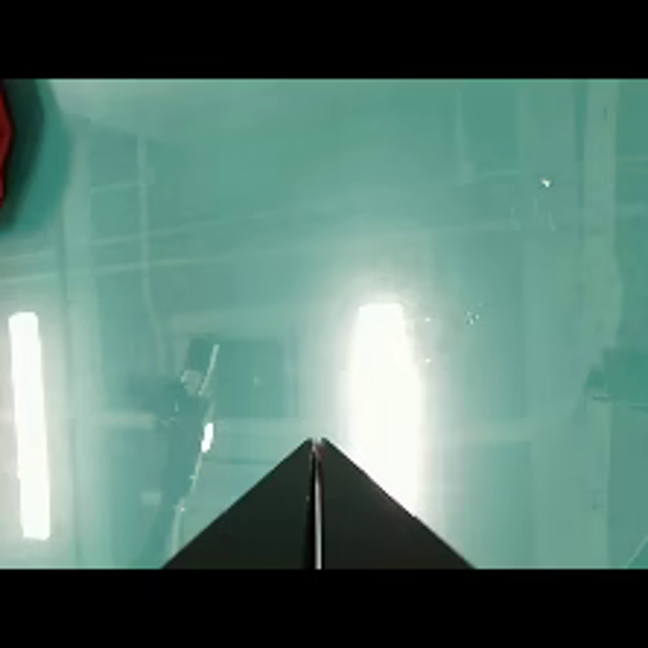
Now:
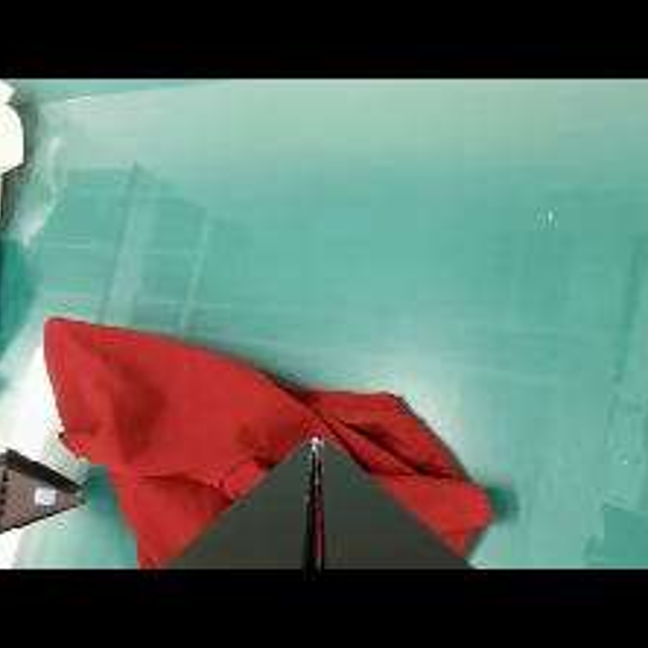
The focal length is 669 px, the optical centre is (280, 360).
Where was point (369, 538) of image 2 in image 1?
on the gripper
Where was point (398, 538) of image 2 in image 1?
on the gripper
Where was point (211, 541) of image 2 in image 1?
on the gripper
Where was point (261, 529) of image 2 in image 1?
on the gripper
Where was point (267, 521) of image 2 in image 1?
on the gripper
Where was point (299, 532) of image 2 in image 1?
on the gripper
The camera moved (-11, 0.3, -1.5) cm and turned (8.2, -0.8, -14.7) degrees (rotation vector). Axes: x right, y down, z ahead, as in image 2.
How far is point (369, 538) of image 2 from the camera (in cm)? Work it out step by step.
Same point in image 1: it moves with the camera, so can't triangulate
Depth ≈ 11.6 cm
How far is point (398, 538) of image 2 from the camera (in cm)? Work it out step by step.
Same point in image 1: it moves with the camera, so can't triangulate
Depth ≈ 11.4 cm
